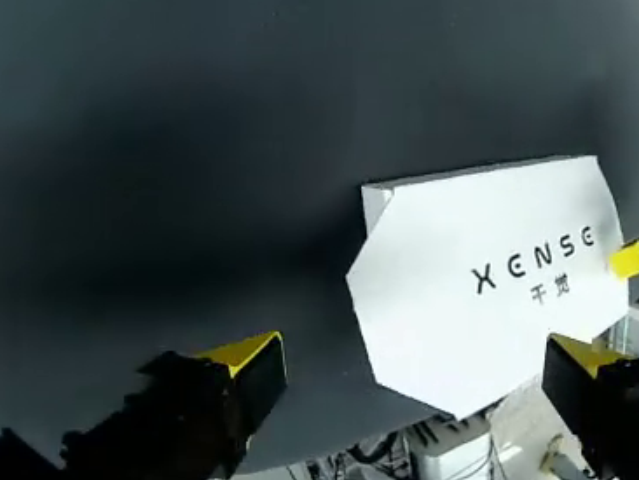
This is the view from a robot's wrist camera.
(1) Which is nearer in depth, the point at (552, 421) or the point at (547, 287)? Reply in plain English.
Solution: The point at (547, 287), by the look of it.
(2) How much depth separates the point at (423, 435) from the point at (538, 398)? Reply in plain English.
Solution: Close to 45.0 cm.
(3) How far from the point at (507, 192) is the point at (171, 309)? Reply in plain English.
Solution: That's roughly 23.5 cm.
(4) At what distance from the camera does the point at (171, 309) appear? Reply in plain English.
Solution: 23.0 cm from the camera.
(5) Find the depth of the point at (205, 2). Reply in plain English.
Solution: I'd say 19.8 cm.
